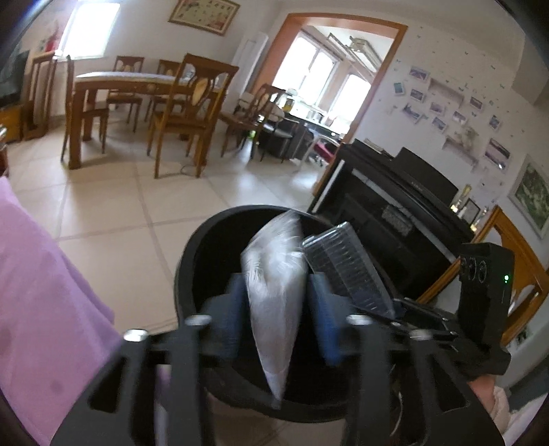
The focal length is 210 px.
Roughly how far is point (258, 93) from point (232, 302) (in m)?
2.855

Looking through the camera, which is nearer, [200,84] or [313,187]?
[200,84]

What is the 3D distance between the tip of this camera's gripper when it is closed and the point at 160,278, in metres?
0.962

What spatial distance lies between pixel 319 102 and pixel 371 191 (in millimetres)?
3339

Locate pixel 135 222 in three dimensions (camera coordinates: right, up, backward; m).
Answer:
(-0.841, 0.043, -1.069)

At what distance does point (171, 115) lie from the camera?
53.20 inches

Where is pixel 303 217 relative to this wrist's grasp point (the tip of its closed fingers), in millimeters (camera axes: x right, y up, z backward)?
(41, 52, -181)

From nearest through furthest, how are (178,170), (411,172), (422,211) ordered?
(422,211)
(411,172)
(178,170)

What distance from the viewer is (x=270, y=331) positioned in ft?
0.305

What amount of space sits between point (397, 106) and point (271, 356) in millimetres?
2292

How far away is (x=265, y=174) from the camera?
93.40 inches

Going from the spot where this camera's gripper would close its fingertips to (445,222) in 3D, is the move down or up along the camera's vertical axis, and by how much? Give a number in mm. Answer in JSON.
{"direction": "up", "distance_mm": 83}

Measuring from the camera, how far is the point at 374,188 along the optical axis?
1.615 meters

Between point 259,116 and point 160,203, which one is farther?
point 259,116

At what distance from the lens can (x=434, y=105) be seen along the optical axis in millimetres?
1343

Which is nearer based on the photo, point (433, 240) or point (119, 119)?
point (433, 240)

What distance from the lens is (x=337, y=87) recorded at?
3.747 metres

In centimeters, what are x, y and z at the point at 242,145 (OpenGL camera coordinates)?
(-47.4, 119.9, -284.3)

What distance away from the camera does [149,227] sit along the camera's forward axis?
109.4 centimetres

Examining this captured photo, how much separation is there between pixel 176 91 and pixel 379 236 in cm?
175.9

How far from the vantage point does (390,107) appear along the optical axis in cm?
161.7

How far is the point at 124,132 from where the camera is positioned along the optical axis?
1.876 m

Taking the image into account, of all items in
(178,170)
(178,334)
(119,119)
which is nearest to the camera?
(178,334)

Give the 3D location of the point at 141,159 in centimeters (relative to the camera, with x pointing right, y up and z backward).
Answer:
(-123.8, 64.3, -160.0)

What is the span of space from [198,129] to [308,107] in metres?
2.522

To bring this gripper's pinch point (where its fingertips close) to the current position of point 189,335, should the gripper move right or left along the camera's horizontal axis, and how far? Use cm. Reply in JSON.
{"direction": "left", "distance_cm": 3.2}

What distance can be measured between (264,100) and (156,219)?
6.635ft
